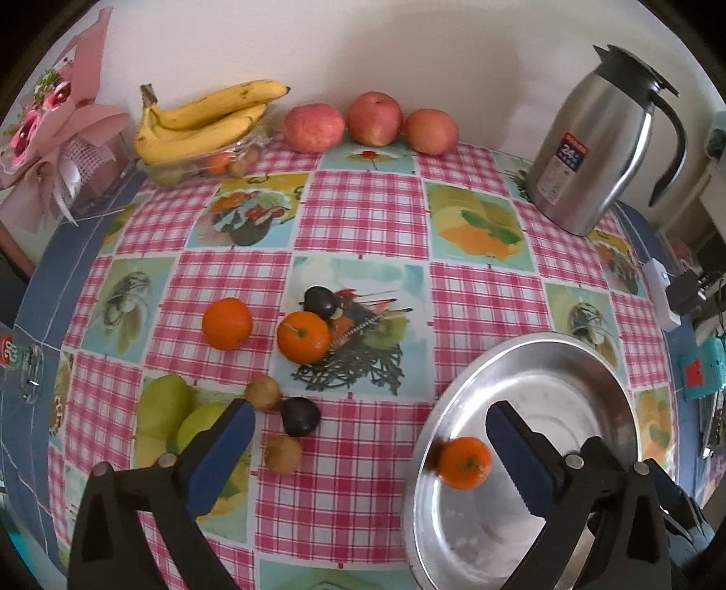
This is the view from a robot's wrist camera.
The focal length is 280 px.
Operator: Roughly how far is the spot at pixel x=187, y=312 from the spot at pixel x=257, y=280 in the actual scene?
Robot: 7.3 centimetres
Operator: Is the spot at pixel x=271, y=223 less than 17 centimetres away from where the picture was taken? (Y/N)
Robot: N
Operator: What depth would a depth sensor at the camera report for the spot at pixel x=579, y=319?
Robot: 23.2 centimetres
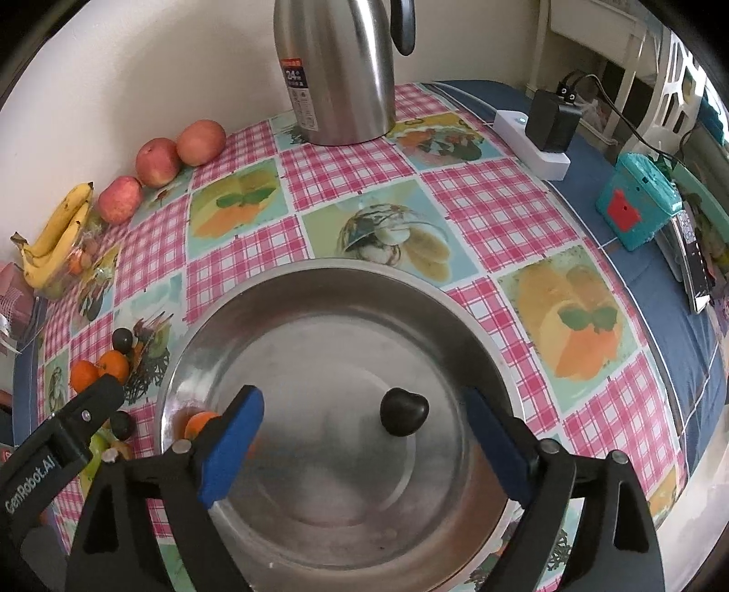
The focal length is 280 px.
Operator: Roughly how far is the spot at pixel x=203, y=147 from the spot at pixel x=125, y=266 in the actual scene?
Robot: 18.7 centimetres
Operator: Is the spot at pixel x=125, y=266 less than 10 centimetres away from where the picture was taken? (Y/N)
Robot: N
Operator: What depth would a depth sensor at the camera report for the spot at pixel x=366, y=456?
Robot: 15.9 centimetres
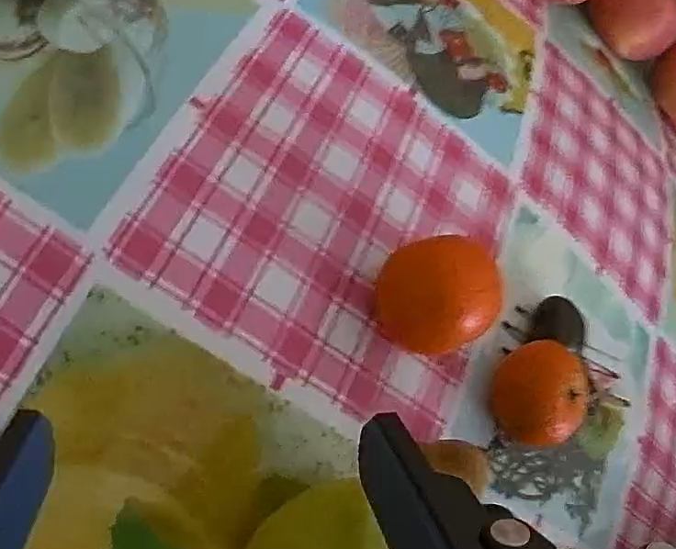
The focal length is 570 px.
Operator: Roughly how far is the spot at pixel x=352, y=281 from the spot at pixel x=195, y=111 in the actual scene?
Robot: 7.4 centimetres
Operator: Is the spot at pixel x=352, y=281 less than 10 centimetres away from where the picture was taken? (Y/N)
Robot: N
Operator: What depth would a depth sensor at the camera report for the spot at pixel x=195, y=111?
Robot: 17.0 centimetres
